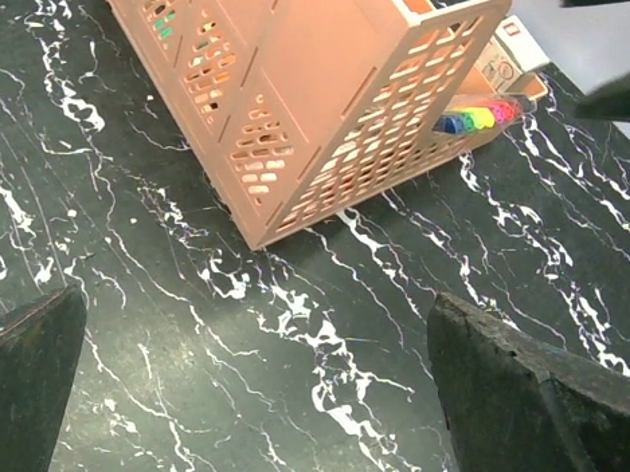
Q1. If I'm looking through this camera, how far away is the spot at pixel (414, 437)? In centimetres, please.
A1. The spot at pixel (414, 437) sits about 48.3 cm away.

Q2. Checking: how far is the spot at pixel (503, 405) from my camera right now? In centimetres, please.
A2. That's 10.7 cm.

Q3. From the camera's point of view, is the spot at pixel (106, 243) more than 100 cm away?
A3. No

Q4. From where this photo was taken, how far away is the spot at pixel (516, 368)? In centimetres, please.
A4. 10.0 cm or so.

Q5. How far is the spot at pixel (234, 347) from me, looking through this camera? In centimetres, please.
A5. About 45.7 cm from the camera.

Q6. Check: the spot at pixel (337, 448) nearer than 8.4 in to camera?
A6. No

